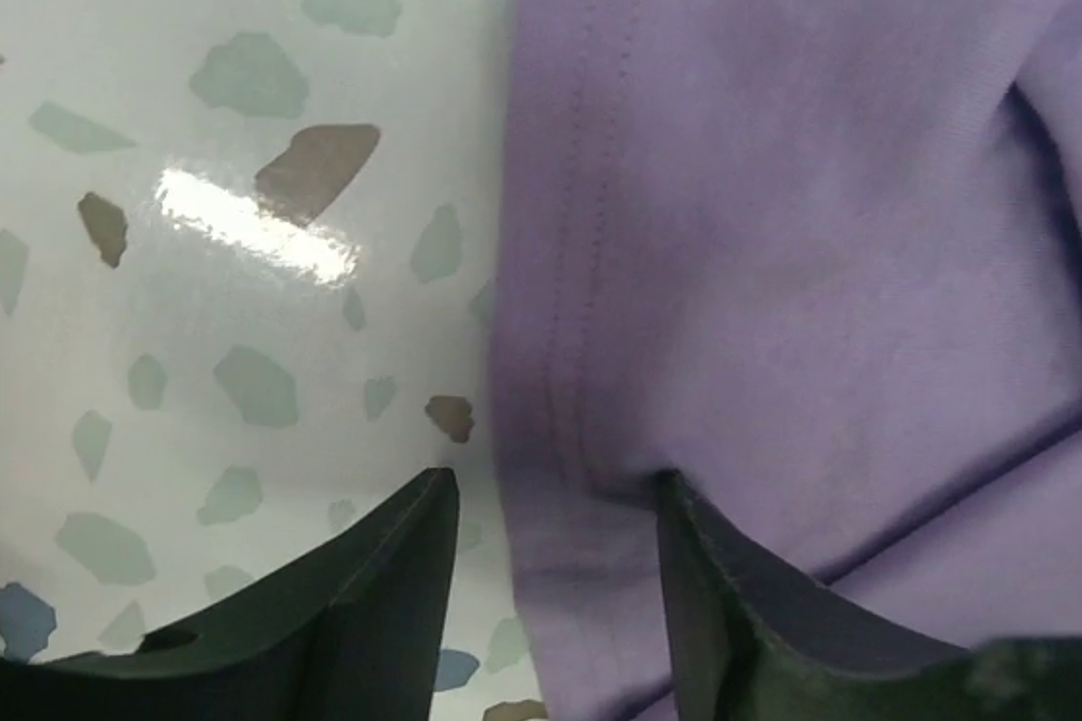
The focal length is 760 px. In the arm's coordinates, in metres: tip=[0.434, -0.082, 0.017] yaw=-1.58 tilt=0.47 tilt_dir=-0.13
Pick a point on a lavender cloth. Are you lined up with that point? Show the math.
Lavender cloth: pixel (822, 124)
Spot straight below the gripper: (554, 481)
Offset right in the picture ~ 0.040 m
Offset up in the picture ~ 0.069 m
Picture right, in the arm's axes = (cos(yaw), sin(yaw)) = (cos(-1.58), sin(-1.58)) = (-0.009, -1.000)
Picture up, in the arm's axes = (-sin(yaw), cos(yaw)) = (1.000, -0.009)
Move = offset right * picture right + offset up * picture up = 0.040 * (-0.009, -1.000) + 0.069 * (1.000, -0.009) = (0.069, -0.041) m
Target = tip + move = (0.434, -0.082) + (0.069, -0.041) = (0.503, -0.123) m
Length of the move = sqrt(0.069**2 + (-0.041)**2) = 0.080 m
Lined up (within 0.02 m)? 0.080 >= 0.02, so no
